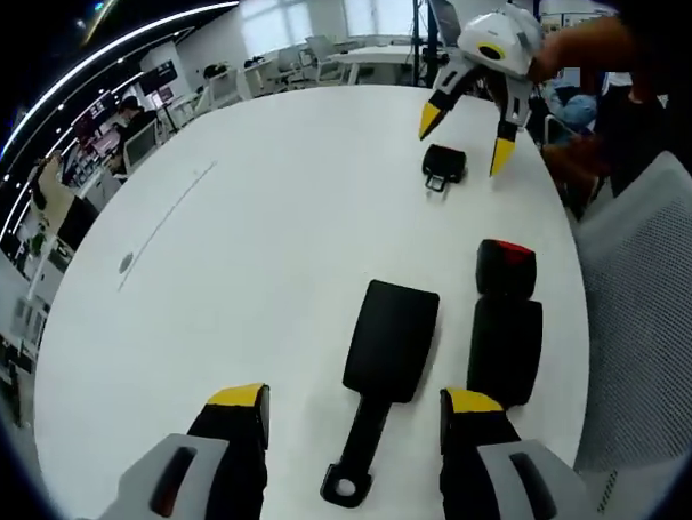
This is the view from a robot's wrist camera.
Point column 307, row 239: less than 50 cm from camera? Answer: yes
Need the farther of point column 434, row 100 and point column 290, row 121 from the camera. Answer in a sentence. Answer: That's point column 290, row 121.
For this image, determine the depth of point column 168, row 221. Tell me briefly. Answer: About 29.3 cm.
